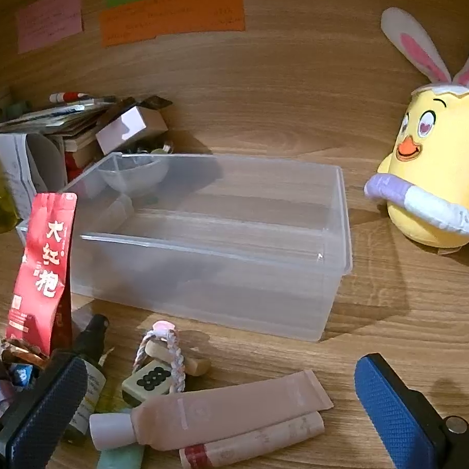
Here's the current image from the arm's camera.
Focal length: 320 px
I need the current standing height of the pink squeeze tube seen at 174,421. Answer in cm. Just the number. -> 3.1
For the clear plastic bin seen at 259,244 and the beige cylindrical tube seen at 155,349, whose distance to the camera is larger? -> clear plastic bin
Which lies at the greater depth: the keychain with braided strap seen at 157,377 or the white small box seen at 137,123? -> white small box
